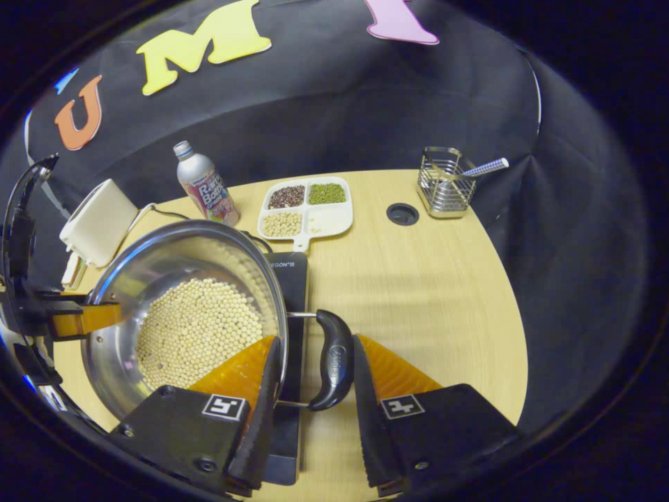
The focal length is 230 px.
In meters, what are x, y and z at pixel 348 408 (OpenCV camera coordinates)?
(0.020, 0.178, 0.173)

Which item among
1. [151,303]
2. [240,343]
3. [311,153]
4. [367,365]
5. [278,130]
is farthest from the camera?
[311,153]

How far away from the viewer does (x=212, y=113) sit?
37.6 cm

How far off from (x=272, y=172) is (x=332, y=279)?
1.356 ft

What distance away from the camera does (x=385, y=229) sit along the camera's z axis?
32.5cm

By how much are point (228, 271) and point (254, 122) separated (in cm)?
42.3

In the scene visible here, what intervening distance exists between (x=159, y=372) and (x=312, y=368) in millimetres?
182

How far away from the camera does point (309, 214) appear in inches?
13.70

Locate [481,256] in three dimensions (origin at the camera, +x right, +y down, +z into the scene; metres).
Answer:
(0.219, 0.008, 0.279)

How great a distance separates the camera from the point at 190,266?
0.225m

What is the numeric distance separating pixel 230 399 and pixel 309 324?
172 millimetres

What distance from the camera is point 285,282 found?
23.9 centimetres

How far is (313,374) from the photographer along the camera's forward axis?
0.200 metres

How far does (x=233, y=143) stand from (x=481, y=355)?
2.186ft

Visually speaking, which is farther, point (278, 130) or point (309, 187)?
point (278, 130)

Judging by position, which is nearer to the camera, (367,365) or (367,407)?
(367,407)

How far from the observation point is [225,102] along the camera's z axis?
0.360 meters

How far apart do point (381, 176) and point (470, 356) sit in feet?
1.239

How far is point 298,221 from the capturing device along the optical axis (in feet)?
1.120

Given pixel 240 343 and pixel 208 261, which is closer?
pixel 240 343

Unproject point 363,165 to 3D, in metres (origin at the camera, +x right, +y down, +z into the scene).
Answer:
(0.079, -0.248, 0.538)

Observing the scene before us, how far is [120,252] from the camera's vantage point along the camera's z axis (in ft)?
1.194

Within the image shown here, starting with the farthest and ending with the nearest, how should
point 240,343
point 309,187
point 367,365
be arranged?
1. point 309,187
2. point 240,343
3. point 367,365
